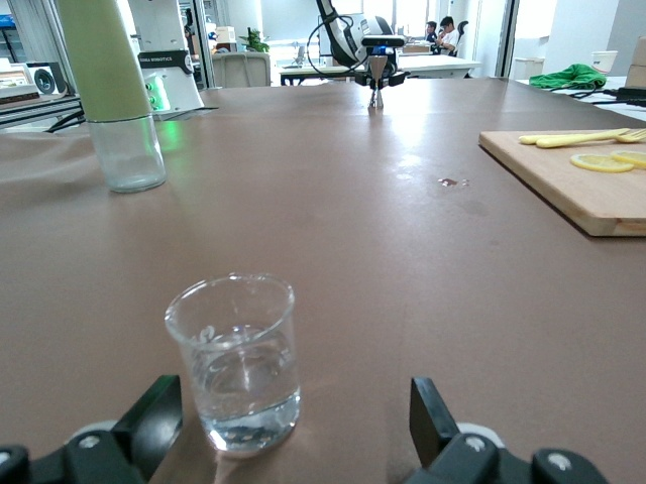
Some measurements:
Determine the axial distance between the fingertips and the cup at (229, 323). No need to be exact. roughly 2 centimetres
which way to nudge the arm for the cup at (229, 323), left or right left
